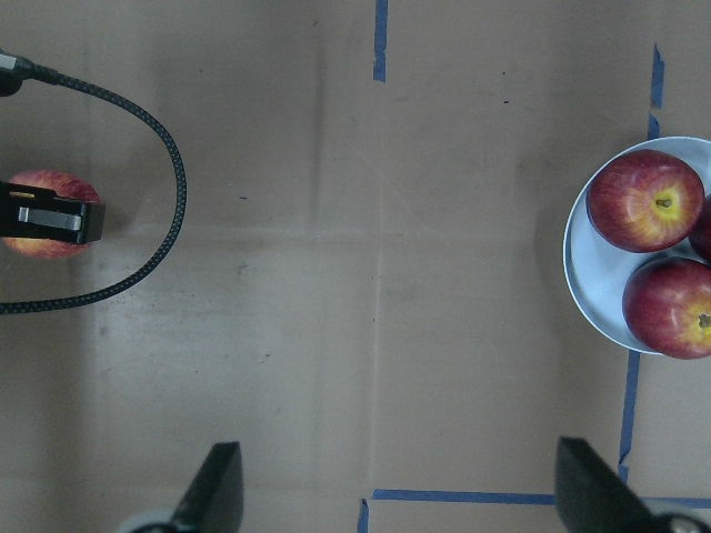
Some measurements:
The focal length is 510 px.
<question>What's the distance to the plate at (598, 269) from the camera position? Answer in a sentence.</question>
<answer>That's 44.5 centimetres.</answer>
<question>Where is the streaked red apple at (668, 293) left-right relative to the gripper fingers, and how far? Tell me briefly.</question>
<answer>Best guess: 22.7 centimetres right.</answer>
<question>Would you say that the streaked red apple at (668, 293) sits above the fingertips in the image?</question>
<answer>Yes.</answer>
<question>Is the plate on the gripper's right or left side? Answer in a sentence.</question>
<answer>The answer is right.</answer>
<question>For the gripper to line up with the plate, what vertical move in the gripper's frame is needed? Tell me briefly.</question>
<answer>About 2.9 centimetres up.</answer>
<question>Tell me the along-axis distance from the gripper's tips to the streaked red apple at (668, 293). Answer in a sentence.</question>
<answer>I'd say 23.7 centimetres.</answer>
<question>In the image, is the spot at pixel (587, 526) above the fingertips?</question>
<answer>No.</answer>
